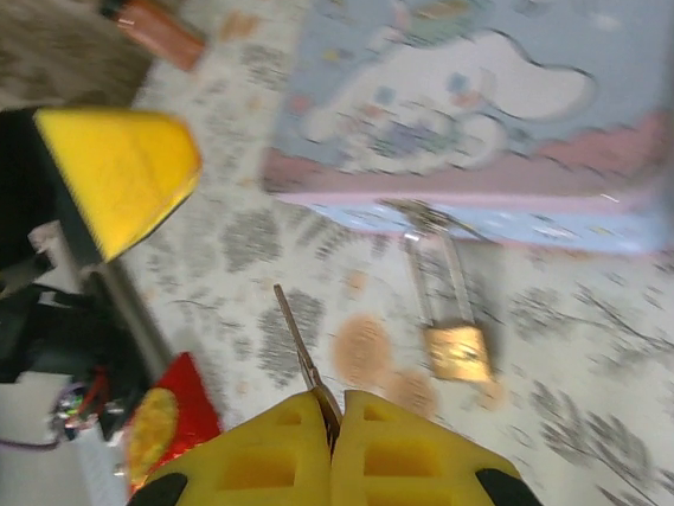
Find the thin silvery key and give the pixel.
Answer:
[296, 339]

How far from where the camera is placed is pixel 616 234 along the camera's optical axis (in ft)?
0.543

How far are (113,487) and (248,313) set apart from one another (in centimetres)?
20.1

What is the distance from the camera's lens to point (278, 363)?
29.9 cm

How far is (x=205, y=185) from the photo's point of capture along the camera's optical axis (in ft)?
1.382

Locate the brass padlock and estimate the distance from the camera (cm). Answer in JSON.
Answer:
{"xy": [457, 352], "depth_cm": 20.6}

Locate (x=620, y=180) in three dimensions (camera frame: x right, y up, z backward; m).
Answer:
(0.079, 0.020, -0.129)

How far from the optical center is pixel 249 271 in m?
0.345

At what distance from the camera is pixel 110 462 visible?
1.292ft

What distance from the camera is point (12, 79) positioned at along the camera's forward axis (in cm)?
56.7

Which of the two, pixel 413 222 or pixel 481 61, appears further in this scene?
pixel 413 222

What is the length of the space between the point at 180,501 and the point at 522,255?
193 millimetres

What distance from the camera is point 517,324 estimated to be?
21.1 centimetres

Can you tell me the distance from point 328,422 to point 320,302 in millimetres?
212

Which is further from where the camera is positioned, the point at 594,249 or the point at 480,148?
the point at 594,249

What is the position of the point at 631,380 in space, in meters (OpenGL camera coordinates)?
(0.112, -0.048, -0.178)

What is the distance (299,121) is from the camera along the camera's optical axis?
0.231 meters

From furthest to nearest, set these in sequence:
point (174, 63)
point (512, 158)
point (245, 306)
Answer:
point (174, 63)
point (245, 306)
point (512, 158)

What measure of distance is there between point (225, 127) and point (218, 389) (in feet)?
0.771

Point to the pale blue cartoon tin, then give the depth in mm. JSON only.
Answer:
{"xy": [500, 102], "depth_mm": 161}
